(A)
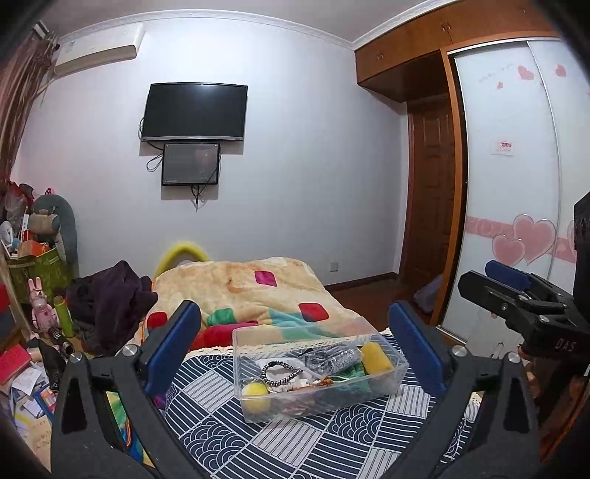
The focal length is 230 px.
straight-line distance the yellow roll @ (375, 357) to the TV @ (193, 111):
63.0 in
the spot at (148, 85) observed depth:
42.5 in
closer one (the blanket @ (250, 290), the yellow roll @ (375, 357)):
the yellow roll
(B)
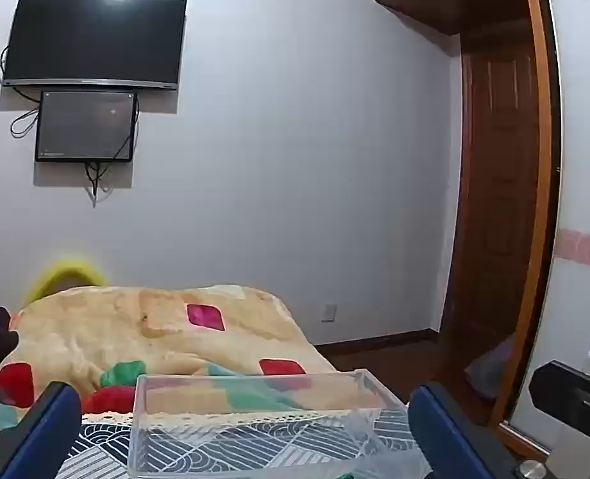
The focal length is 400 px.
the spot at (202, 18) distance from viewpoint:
59.8 in
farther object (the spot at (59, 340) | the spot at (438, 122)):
the spot at (438, 122)
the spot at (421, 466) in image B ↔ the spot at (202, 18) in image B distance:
69.9 in
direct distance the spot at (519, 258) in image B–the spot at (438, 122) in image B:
37.3 in
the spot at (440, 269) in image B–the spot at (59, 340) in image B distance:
89.2 in
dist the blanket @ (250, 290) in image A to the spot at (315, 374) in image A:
20.9 in
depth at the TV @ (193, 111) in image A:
48.6 in
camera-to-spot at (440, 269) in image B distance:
95.9 in
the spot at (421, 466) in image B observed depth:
11.1 in
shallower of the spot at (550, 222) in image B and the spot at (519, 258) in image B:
the spot at (550, 222) in image B
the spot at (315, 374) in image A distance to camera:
10.9 in
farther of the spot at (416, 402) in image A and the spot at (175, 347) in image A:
the spot at (416, 402) in image A
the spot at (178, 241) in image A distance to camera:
56.5 in
